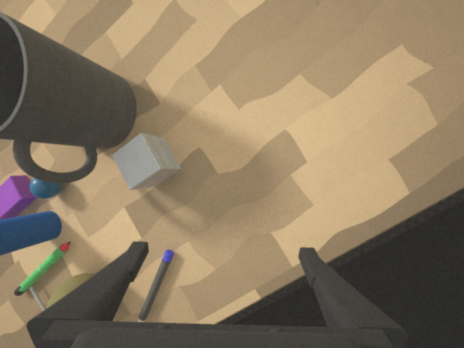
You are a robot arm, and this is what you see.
Would moving the gripper 0.1 metres in its pointing direction leave it still before the pen located at (156, 285)? Answer yes or no.
No

Would moving the gripper 0.2 metres in its pointing direction leave it still before the block located at (15, 196)? Answer yes or no.
No

Would moving the gripper 0.26 metres in its pointing direction leave it still before the cylinder? Answer yes or no.
No

Would moving the gripper 0.3 metres in its pointing direction leave it still before the ball located at (44, 189)? Answer yes or no.
No

